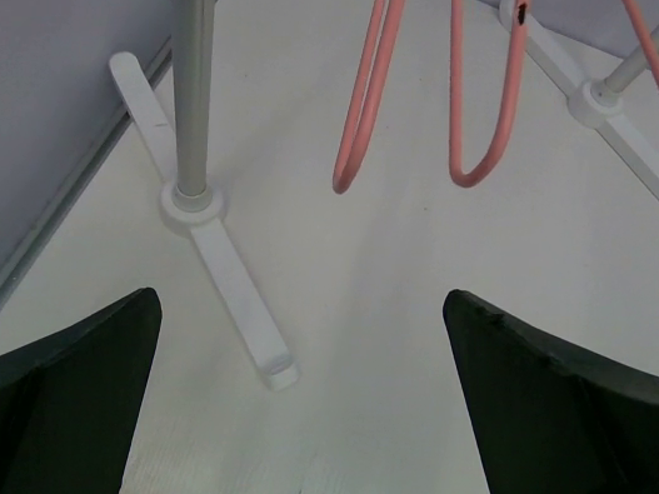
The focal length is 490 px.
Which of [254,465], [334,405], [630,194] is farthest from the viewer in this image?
[630,194]

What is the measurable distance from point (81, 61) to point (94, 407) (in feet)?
1.427

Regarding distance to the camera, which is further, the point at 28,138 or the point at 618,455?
the point at 28,138

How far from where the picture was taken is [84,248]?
0.427m

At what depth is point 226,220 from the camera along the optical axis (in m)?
0.466

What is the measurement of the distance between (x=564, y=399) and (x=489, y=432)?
3.9 cm

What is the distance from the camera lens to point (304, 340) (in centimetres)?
43.3

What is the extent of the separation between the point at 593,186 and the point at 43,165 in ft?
1.943

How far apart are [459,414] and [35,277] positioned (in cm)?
38.7

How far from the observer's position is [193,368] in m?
0.404

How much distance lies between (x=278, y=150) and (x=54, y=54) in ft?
0.722

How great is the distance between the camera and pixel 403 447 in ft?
1.350

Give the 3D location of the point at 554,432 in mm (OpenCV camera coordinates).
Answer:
(41, 34, 90)

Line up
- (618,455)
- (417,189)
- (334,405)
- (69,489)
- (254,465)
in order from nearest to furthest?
(618,455) → (69,489) → (254,465) → (334,405) → (417,189)

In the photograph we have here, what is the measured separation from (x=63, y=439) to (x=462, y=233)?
46.5 centimetres

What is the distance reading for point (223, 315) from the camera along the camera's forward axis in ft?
1.400

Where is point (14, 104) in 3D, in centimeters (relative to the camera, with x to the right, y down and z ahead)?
(-25.1, -11.3, 37.4)

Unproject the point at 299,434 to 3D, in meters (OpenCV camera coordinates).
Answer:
(-0.025, 0.154, 0.400)

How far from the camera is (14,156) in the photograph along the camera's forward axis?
39.9 cm

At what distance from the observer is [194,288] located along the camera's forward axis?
0.432m

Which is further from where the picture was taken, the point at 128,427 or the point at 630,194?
the point at 630,194

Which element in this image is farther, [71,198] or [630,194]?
[630,194]

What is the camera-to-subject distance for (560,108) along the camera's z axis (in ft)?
2.046
